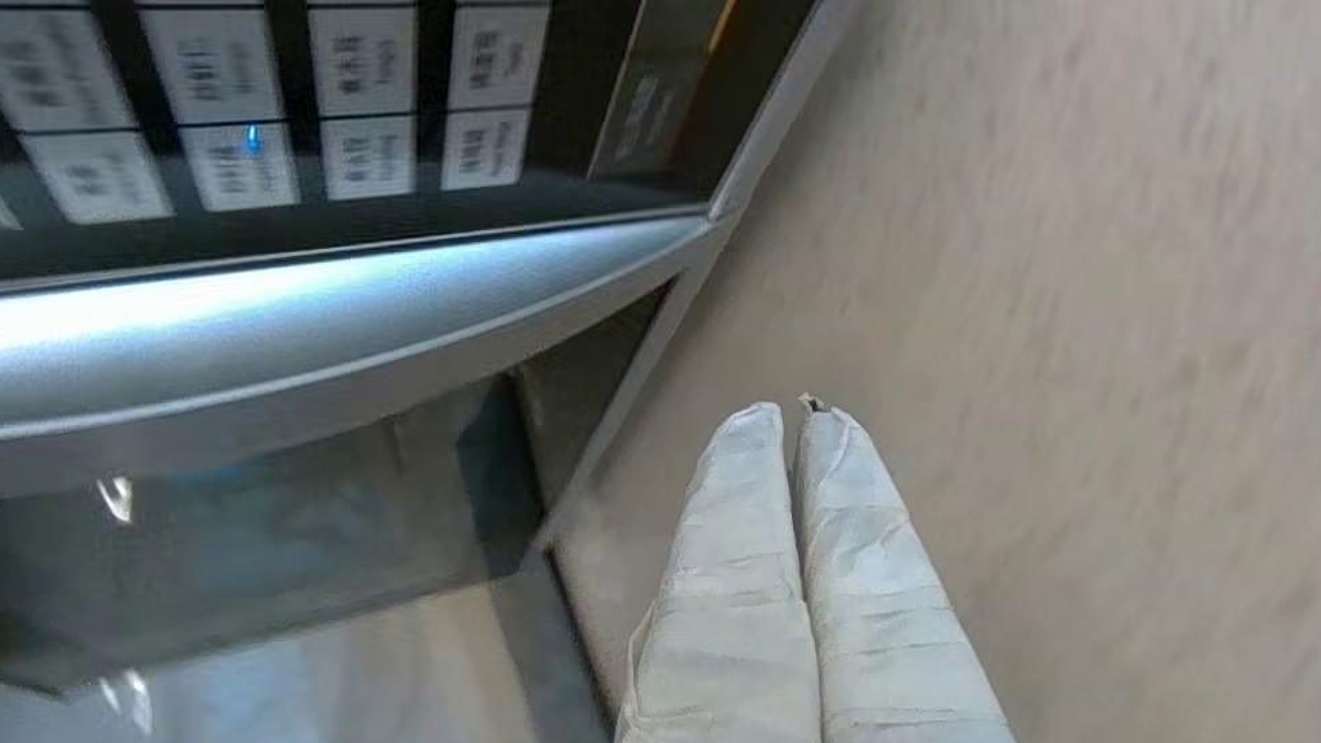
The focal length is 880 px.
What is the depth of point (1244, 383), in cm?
14.7
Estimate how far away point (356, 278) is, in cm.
17.5
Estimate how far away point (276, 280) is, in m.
0.168
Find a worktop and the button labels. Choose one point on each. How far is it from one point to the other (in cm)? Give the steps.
Worktop: at (1184, 399), depth ~ 15.7 cm
Button labels: at (224, 100), depth ~ 13.6 cm
Offset across the image ~ 16.8 cm
Depth offset = 15.7 - 13.6 = 2.1 cm
Total distance = sqrt(offset across the image**2 + depth offset**2) = sqrt(16.8**2 + 2.1**2) = 16.9 cm
